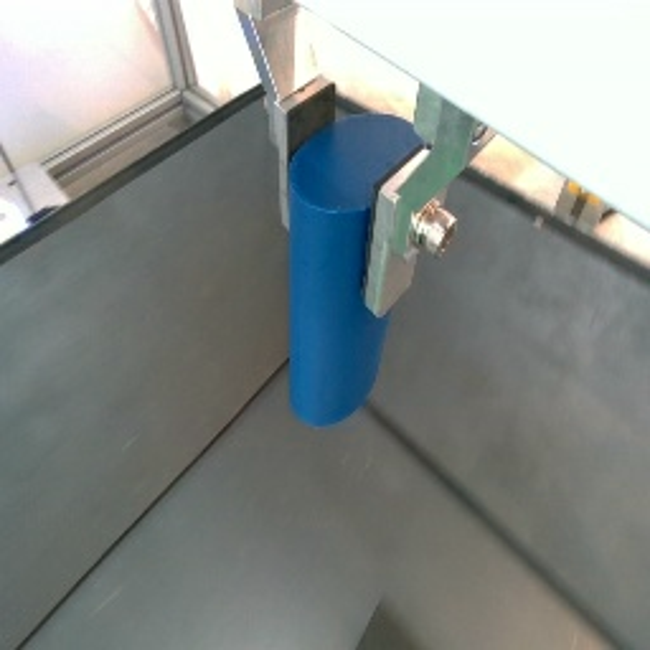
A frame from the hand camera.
Give the range difference of pixel column 338, row 539 relative to pixel column 308, row 110. (in cm) Just the number.

23.9

Pixel column 491, row 511 is how far from the camera (cm)? Just the number.

37.0

i need the depth for pixel column 615, row 440
(in cm) Just the number.

32.6

